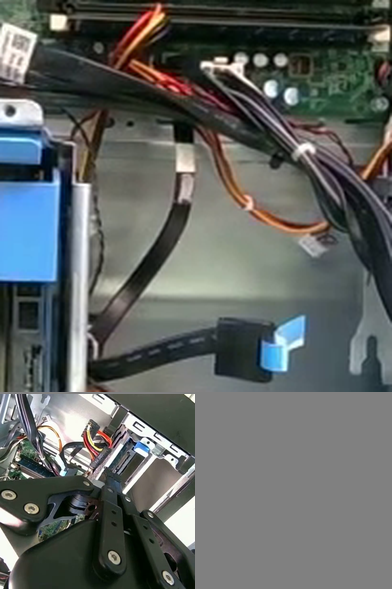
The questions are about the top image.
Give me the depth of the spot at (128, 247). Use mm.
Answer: Roughly 357 millimetres.
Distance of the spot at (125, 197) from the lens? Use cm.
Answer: Roughly 35.7 centimetres.
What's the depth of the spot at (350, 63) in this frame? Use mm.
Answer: Roughly 361 millimetres.
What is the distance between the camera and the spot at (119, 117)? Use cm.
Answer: Roughly 34.9 centimetres.
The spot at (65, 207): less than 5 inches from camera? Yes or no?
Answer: No.
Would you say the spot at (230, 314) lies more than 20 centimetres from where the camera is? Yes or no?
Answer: Yes.
